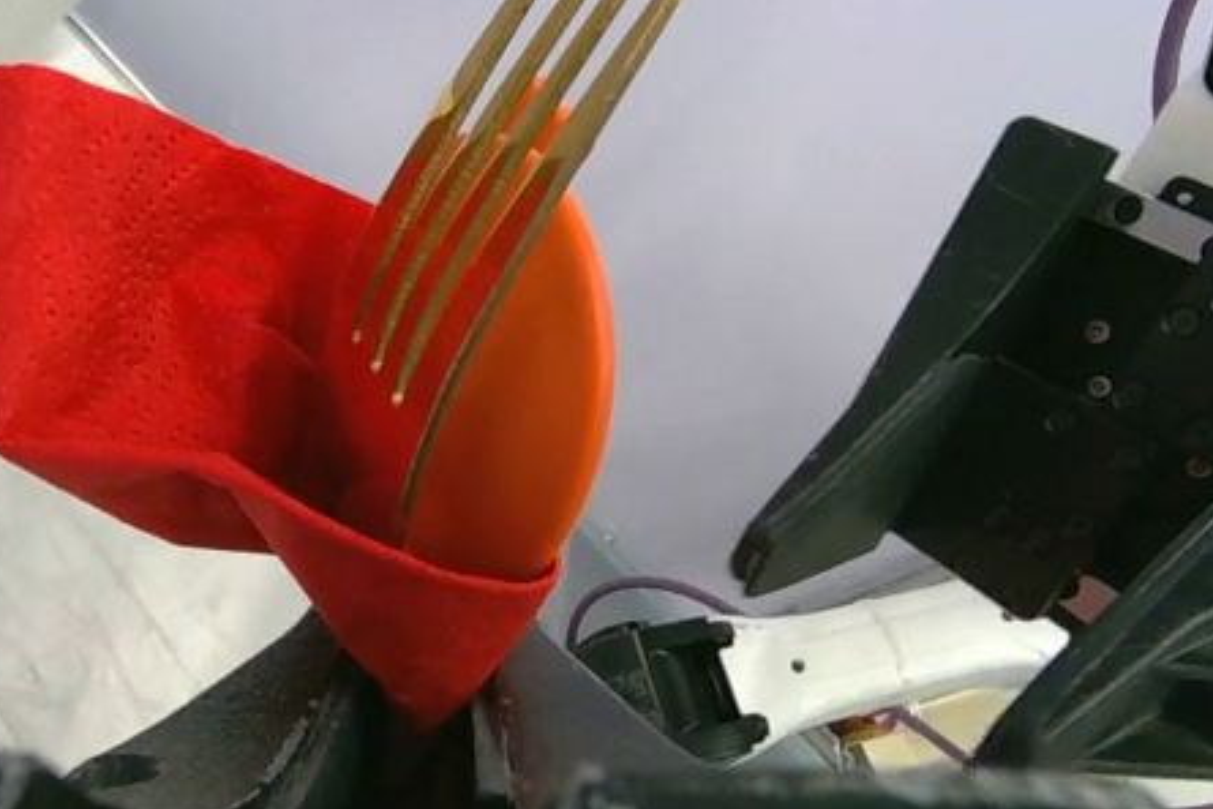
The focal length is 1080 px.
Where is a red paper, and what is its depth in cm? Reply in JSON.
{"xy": [151, 265], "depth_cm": 10.1}
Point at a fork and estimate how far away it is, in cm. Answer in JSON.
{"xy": [448, 238], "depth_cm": 9.9}
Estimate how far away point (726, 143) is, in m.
0.655
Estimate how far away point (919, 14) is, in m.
0.593
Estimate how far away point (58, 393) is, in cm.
9.6
